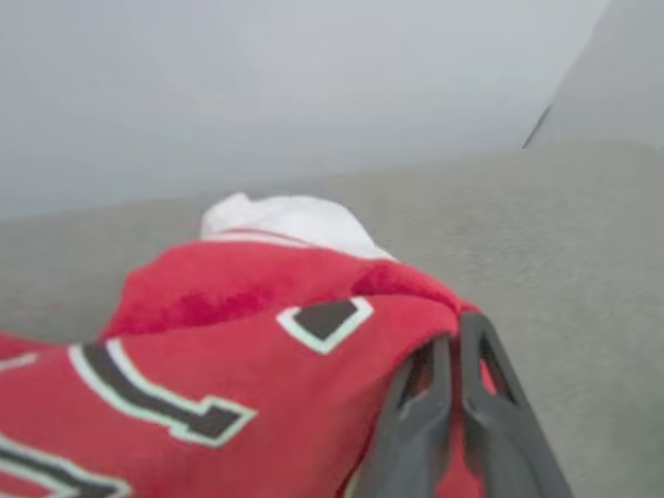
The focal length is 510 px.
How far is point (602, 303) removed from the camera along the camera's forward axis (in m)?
0.372

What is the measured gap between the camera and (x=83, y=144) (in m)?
0.456

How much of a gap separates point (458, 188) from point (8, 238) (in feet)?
0.975

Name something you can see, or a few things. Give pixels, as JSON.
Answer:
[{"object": "garment", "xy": [53, 433]}]

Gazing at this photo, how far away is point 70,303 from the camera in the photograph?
0.307 m

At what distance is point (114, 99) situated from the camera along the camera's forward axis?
0.435 meters

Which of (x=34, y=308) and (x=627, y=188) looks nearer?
(x=34, y=308)

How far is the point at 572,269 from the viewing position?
1.271 feet

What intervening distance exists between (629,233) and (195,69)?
0.395 meters

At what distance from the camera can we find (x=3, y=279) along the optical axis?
311 mm

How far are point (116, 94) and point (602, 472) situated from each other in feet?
1.419

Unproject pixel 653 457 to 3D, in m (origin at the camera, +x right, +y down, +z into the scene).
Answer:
(0.206, 0.138, 0.298)

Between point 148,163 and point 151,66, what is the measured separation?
0.095m

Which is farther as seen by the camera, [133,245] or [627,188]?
[627,188]

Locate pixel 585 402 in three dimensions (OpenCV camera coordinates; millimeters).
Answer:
(164, 102, 313)

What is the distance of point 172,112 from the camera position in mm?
460

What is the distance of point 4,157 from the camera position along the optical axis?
1.446 feet
